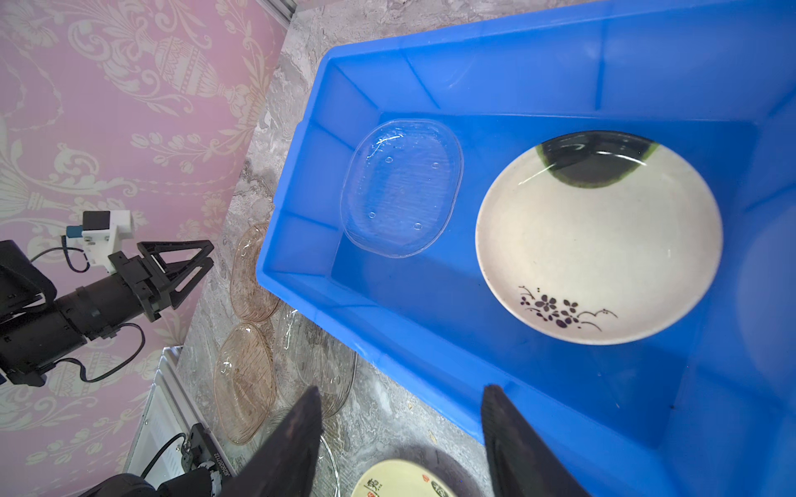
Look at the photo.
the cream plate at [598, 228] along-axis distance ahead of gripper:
5.3 in
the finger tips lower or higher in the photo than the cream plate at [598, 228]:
lower
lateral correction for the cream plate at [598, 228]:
right
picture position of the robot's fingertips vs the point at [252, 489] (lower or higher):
higher
